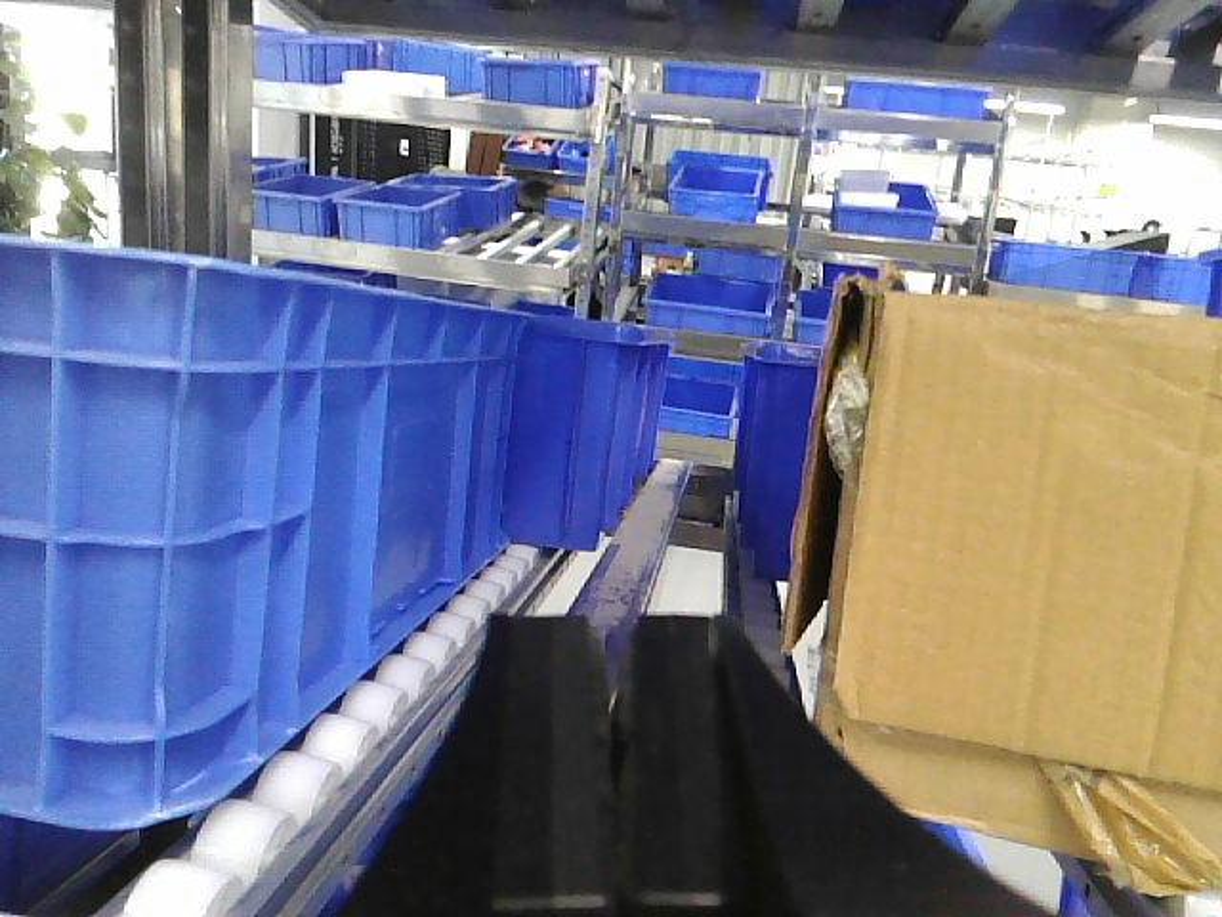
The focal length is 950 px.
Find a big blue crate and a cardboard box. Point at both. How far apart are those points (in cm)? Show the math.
Big blue crate: pixel (230, 554), depth ~ 29.9 cm
Cardboard box: pixel (1032, 554), depth ~ 33.2 cm
Difference in the image plane ~ 26.7 cm
Depth difference = 33.2 - 29.9 = 3.3 cm
Distance = sqrt(difference in the image plane**2 + depth difference**2) = sqrt(26.7**2 + 3.3**2) = 26.9 cm
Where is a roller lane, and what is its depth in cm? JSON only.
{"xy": [361, 734], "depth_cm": 38.0}
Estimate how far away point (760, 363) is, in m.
0.665
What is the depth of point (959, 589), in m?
0.338
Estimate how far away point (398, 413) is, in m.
0.427
